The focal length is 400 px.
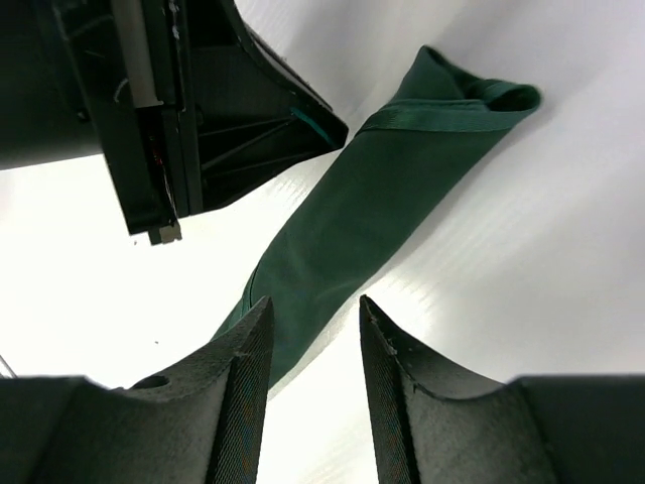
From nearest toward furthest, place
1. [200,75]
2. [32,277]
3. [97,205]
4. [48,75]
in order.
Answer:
[48,75], [200,75], [97,205], [32,277]

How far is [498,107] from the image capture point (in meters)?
0.163

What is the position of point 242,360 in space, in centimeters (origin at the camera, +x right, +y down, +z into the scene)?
(-2.3, 3.4, 11.5)

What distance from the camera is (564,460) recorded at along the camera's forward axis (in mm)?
41

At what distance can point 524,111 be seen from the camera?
0.519 feet

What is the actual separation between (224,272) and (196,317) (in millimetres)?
42

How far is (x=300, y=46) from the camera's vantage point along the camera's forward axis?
20.2 cm

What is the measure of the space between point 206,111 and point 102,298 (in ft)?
0.723

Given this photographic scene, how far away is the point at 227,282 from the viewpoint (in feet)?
0.820

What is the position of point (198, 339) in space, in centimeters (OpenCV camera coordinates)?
(-3.0, 2.4, 9.7)

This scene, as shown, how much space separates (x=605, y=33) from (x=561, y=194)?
0.213ft

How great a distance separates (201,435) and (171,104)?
8.8 centimetres

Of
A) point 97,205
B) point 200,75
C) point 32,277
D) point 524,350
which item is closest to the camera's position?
point 200,75

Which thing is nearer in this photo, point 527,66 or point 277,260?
point 527,66

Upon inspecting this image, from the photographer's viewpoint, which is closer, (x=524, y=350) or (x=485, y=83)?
(x=485, y=83)

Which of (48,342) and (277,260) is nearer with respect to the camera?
(277,260)

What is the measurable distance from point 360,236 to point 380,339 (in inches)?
3.02

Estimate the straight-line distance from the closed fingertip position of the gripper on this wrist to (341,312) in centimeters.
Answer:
8.0

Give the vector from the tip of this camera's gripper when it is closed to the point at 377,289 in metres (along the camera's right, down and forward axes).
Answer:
(0.033, 0.005, 0.066)

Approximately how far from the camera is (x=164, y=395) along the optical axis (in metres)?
0.061

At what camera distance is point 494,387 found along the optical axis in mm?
60

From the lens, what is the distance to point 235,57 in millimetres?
124

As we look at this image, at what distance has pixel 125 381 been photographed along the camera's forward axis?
68 mm

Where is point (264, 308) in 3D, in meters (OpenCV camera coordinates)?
(-0.021, 0.025, 0.151)

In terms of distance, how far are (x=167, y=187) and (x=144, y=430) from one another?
0.097 meters

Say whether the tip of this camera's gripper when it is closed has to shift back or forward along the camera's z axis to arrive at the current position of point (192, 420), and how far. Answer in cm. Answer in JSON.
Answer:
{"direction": "back", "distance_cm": 7.4}

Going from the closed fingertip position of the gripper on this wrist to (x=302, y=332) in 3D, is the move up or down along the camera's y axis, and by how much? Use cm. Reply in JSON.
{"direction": "down", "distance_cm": 2.8}
